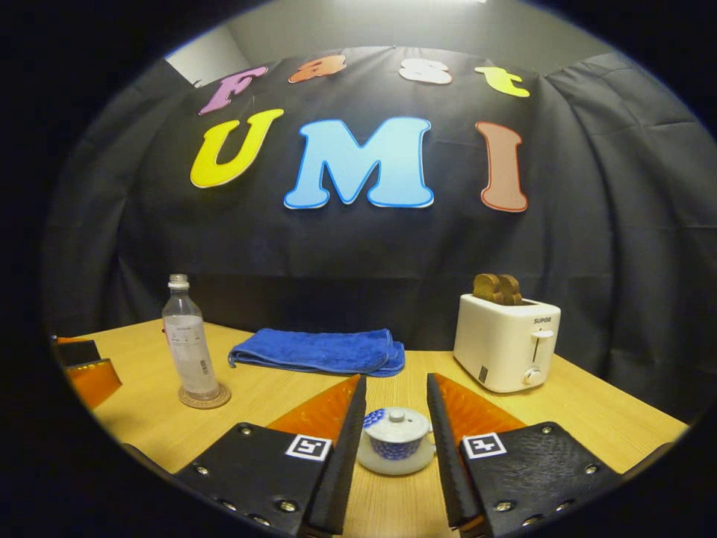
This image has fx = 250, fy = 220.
### What's the camera's distance to point (553, 133), in m? Round it. Return JSON.
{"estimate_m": 0.46}

### What distance is point (335, 305) from the camera at, in m? Round it. Return JSON.
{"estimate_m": 0.55}

### Tell me the distance from the viewpoint to point (452, 104). I need it in m. Round it. Return JSON.
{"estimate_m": 0.51}

### Give the depth of point (402, 364) relative to the camera. I need it in m. Round it. Return JSON.
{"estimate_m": 0.43}

### what is distance of point (511, 239) to the camera
I need it in m. Round it. Return JSON.
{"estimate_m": 0.50}

